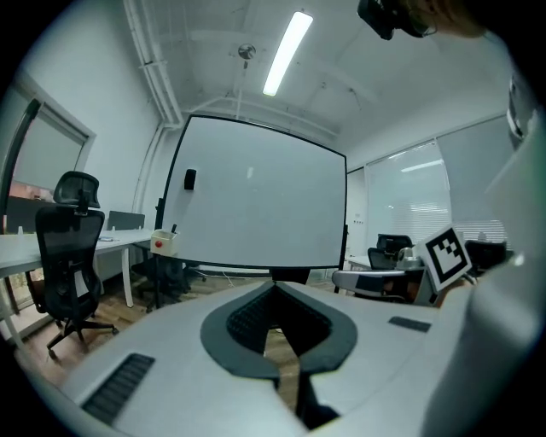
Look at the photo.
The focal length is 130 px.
> What's the depth to pixel (229,243)?
1. 0.7 metres
2. 0.4 metres
1
> Is pixel (259,105) or is pixel (177,214) the farther one from the camera?
1. pixel (259,105)
2. pixel (177,214)
1
> Estimate how far pixel (367,119) lies from pixel (259,105) in the physical scene.
1. 2.3 metres
2. 4.1 metres
1
> Compute the depth of pixel (389,179) in camera coordinates.
1. 1.7 metres
2. 0.9 metres
1
> I'd like the distance from the camera to pixel (223,276).
1. 4.4 metres
2. 2.3 metres
2
